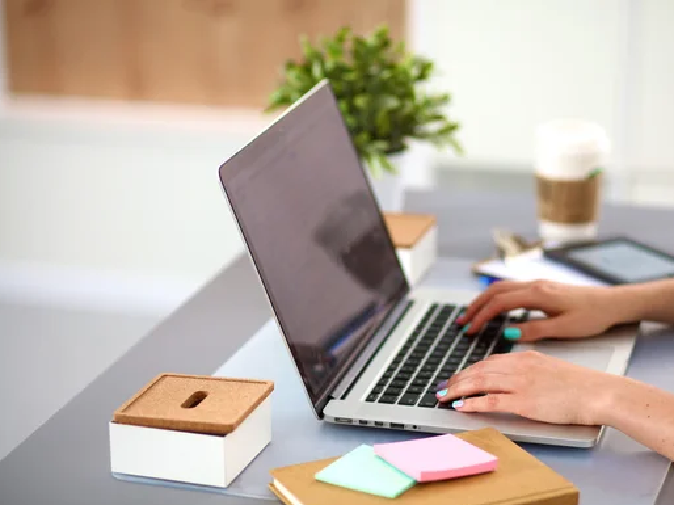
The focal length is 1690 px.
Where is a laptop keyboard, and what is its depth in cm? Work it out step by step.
Location: (436, 357)
Endpoints: (369, 402), (505, 316)
Apparent span = sqrt((505 - 369)**2 + (402 - 316)**2) = 161 px
Physical span ~ 15.7 cm
Distance = focal length * physical span / apparent span = 1690 * 15.7 / 161 = 164.8 cm
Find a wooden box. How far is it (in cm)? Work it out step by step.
Location: (192, 429)
Endpoints: (110, 444), (270, 415)
Apparent span = sqrt((270 - 110)**2 + (444 - 415)**2) = 163 px
Physical span ~ 13.8 cm
Distance = focal length * physical span / apparent span = 1690 * 13.8 / 163 = 143.1 cm
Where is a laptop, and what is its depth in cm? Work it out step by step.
Location: (369, 289)
Endpoints: (235, 155), (573, 446)
Apparent span = sqrt((573 - 235)**2 + (446 - 155)**2) = 446 px
Physical span ~ 43.0 cm
Distance = focal length * physical span / apparent span = 1690 * 43.0 / 446 = 162.9 cm
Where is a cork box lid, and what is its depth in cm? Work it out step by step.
Location: (194, 403)
Endpoints: (114, 412), (270, 392)
Apparent span = sqrt((270 - 114)**2 + (412 - 392)**2) = 157 px
Physical span ~ 13.6 cm
Distance = focal length * physical span / apparent span = 1690 * 13.6 / 157 = 146.4 cm
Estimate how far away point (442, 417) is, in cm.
151.0
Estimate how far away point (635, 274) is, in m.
1.88
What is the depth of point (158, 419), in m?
1.42
